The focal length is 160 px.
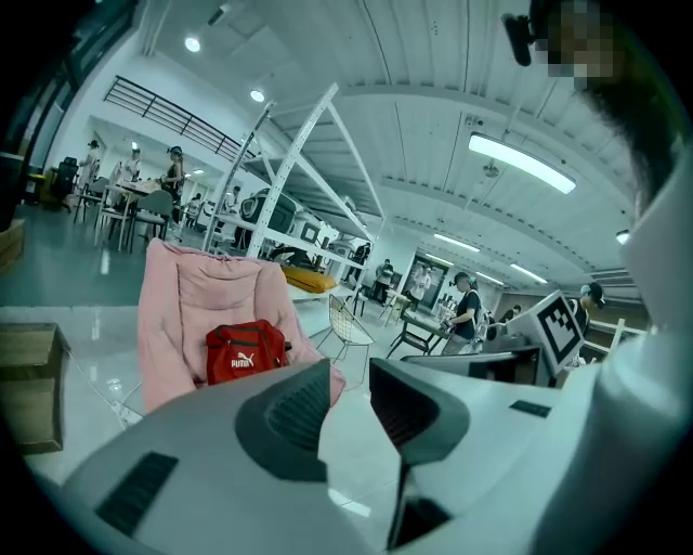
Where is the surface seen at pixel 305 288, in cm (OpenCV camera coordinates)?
(-33.7, 9.4, 130.9)

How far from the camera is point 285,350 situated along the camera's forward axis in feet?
2.024

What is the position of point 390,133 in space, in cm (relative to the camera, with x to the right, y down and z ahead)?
(57.9, -192.2, 173.0)

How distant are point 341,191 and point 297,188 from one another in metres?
0.877

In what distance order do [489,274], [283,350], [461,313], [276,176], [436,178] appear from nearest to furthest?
[283,350] < [276,176] < [461,313] < [436,178] < [489,274]

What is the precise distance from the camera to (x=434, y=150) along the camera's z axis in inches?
66.84

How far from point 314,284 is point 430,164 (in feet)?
7.950

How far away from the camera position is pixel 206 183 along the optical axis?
4161 mm

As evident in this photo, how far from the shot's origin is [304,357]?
621 mm

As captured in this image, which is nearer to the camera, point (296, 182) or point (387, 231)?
point (296, 182)

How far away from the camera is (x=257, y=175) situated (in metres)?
1.053

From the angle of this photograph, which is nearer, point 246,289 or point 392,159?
point 246,289

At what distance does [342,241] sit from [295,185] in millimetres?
1194

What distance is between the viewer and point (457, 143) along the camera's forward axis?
1.407 metres

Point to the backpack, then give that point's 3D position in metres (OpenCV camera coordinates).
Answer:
(244, 352), at (-0.357, 0.263, 0.483)

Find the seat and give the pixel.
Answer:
[179,304]

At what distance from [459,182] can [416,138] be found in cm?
102.7

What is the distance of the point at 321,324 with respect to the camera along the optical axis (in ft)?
6.626

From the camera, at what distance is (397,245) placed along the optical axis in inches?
169.04
